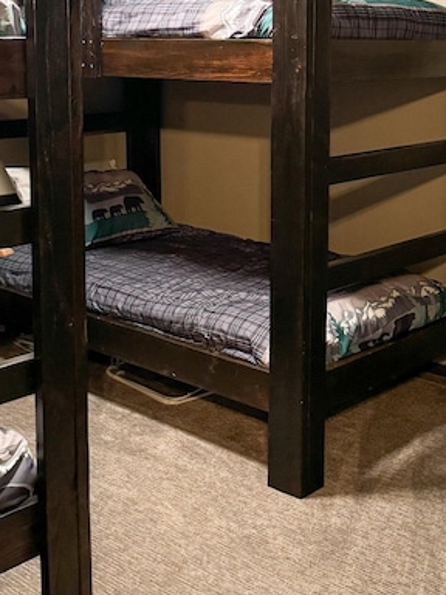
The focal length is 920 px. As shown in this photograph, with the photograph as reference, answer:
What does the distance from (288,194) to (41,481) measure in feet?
3.48

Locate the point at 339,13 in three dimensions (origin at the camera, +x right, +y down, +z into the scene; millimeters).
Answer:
(345, -839, 2617)

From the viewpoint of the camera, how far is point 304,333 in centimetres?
269

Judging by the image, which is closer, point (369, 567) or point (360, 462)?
point (369, 567)

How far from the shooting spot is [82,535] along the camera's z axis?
2108mm

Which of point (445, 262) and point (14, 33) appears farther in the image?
point (445, 262)

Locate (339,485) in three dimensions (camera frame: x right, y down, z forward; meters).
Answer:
(0.35, 0.56, 2.83)

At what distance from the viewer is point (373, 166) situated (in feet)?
9.23

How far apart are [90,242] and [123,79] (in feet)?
3.16

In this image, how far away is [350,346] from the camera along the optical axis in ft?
9.53

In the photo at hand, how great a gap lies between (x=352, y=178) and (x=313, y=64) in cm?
42

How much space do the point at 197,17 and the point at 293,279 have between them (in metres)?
0.93

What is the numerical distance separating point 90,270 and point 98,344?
1.12ft

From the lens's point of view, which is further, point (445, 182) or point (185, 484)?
point (445, 182)

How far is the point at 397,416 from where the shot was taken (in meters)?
3.30

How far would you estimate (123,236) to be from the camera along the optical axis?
3.98 m

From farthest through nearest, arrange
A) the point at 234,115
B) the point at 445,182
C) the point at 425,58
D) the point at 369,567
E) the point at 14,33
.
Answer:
the point at 234,115 > the point at 445,182 > the point at 425,58 > the point at 369,567 > the point at 14,33

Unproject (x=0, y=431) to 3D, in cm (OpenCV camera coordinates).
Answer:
(-47, 28, 206)

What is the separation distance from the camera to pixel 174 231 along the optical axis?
4152mm

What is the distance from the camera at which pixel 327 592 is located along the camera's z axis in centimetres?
233

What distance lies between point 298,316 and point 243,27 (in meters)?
0.90

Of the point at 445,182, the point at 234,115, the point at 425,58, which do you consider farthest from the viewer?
the point at 234,115

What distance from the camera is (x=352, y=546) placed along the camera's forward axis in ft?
8.27
